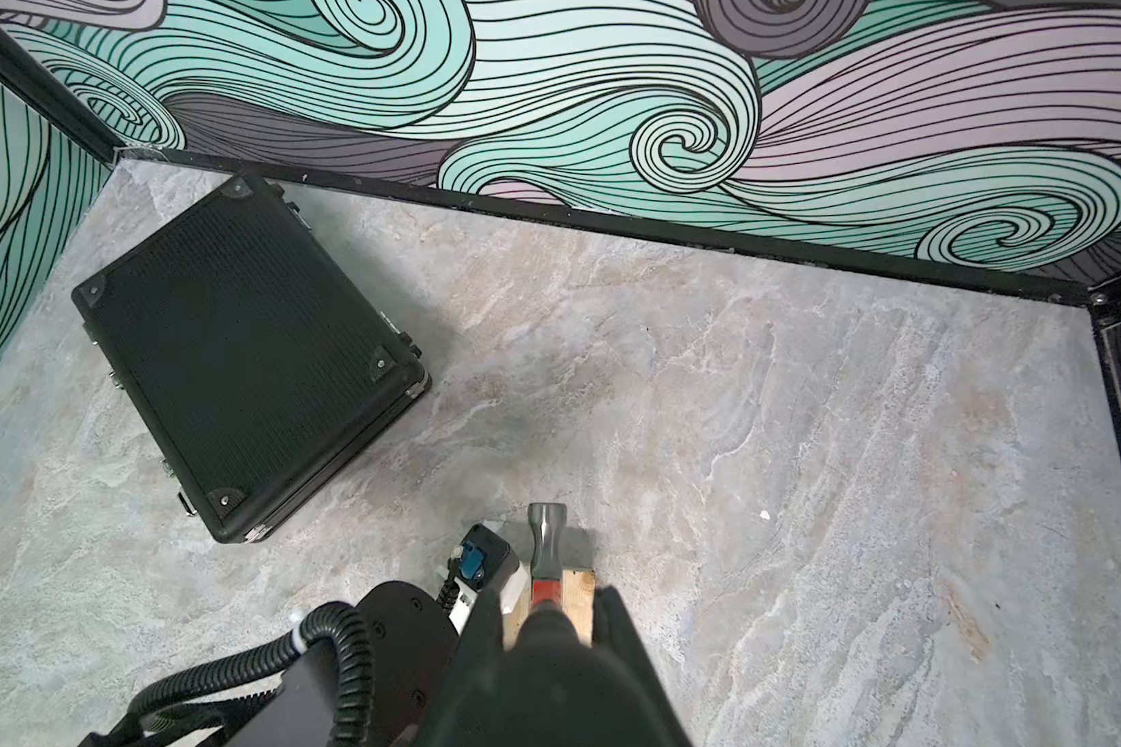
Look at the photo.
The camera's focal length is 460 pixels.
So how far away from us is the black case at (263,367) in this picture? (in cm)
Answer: Approximately 41.4 cm
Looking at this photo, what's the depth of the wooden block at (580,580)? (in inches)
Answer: Approximately 14.4 in
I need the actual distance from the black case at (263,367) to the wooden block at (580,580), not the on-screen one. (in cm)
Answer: Approximately 32.7 cm
